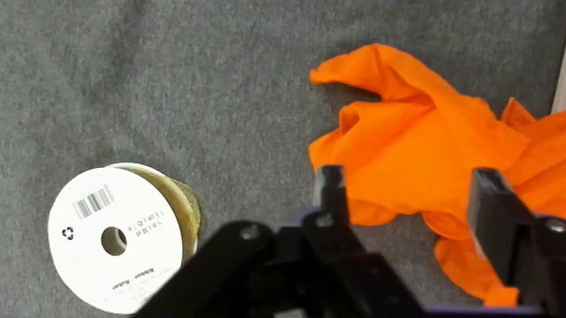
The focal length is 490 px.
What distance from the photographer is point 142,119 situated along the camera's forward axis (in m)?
0.349

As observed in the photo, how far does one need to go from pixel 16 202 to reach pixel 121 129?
0.106 m

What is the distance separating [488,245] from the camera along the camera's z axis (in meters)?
0.152

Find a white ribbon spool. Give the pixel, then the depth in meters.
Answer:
[116, 237], 0.351 meters

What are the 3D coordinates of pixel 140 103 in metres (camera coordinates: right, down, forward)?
(-0.097, -0.038, 0.348)

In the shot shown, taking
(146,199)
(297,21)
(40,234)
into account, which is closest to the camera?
(297,21)

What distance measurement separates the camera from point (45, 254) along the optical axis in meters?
0.388

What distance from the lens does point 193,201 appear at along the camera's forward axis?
0.348 metres

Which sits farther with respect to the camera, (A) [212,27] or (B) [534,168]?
(A) [212,27]

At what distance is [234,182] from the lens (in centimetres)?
33.7

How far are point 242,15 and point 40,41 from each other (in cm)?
15.2

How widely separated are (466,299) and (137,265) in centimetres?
21.8

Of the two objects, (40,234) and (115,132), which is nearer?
(115,132)

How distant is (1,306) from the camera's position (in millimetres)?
407

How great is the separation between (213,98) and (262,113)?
3.5cm

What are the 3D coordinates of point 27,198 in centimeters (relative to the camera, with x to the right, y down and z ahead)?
(-18.9, 2.9, 38.6)

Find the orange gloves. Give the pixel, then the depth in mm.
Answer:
(425,137), 234 mm

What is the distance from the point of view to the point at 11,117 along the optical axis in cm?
37.9

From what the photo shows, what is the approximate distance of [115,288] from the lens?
352 millimetres
